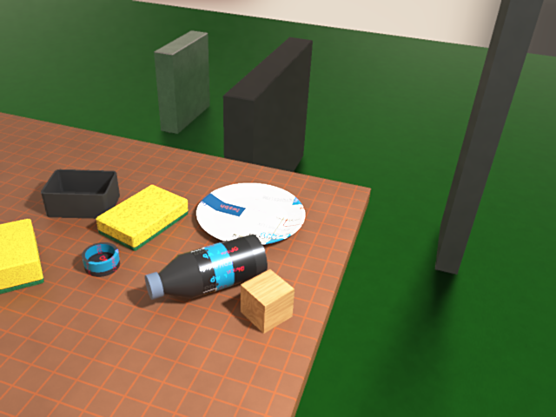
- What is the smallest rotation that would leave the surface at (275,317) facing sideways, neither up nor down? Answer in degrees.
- 0 degrees
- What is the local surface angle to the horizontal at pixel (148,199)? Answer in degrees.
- 0 degrees
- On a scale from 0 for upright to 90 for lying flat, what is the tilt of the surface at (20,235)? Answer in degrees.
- 90 degrees
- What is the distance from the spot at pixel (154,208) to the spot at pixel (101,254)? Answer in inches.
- 4 inches
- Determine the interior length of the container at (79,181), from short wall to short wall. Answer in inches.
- 3 inches
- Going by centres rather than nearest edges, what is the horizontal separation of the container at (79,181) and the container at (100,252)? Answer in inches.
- 6 inches
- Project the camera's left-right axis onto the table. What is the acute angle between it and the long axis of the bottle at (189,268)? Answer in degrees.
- 28 degrees
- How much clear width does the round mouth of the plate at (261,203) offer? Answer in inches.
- 6 inches
